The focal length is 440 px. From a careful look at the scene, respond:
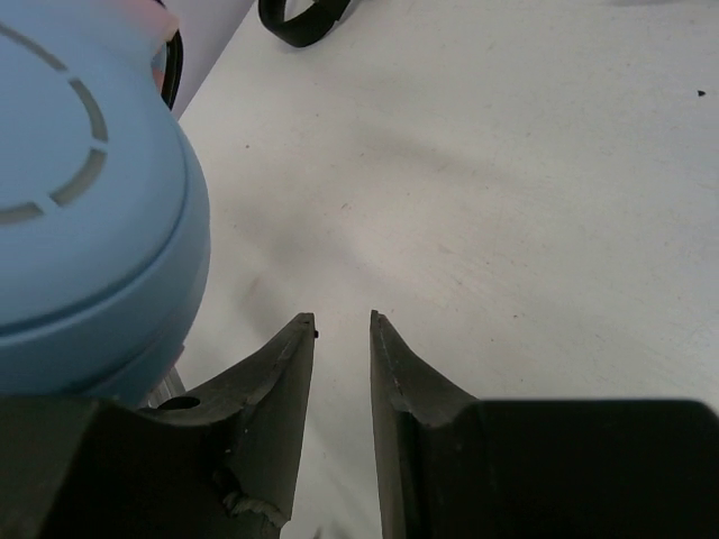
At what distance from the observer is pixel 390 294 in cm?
27.4

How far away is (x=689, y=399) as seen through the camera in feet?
0.540

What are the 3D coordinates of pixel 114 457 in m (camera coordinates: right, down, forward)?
(-0.021, 0.015, 0.037)

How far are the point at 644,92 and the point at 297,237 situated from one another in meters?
0.247

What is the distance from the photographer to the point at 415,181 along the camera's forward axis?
298mm

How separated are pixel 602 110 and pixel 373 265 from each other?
15.7 centimetres

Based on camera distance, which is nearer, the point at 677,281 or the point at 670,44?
the point at 677,281

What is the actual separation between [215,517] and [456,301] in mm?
198

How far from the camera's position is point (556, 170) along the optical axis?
0.772 feet

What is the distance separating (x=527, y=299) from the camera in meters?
0.219

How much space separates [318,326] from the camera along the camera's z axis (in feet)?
0.996

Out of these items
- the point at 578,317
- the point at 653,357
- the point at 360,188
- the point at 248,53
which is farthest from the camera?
the point at 248,53

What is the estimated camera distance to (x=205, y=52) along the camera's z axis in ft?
2.169

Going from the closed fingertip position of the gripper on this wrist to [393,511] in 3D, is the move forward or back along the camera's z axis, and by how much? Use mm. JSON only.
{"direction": "back", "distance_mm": 77}

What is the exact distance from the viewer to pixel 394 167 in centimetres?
31.7

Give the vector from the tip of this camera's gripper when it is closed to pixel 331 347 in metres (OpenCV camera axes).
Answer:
(-0.012, 0.030, 0.139)

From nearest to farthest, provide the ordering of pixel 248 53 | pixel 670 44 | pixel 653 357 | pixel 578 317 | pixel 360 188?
pixel 653 357 < pixel 578 317 < pixel 670 44 < pixel 360 188 < pixel 248 53

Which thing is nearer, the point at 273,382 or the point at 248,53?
the point at 273,382

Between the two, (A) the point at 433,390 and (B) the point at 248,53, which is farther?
(B) the point at 248,53

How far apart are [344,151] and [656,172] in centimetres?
22.7

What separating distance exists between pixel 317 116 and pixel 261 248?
0.447ft

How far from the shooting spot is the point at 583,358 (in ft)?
0.631

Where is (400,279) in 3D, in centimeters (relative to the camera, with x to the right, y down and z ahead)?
(2.5, 0.2, 27.4)

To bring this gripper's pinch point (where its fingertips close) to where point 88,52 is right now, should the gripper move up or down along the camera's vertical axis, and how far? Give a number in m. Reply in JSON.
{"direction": "up", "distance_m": 0.059}

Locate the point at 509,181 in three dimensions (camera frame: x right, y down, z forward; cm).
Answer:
(8.6, -5.4, 25.2)

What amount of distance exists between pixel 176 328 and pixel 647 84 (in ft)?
0.819

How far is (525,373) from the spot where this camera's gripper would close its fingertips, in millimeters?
105
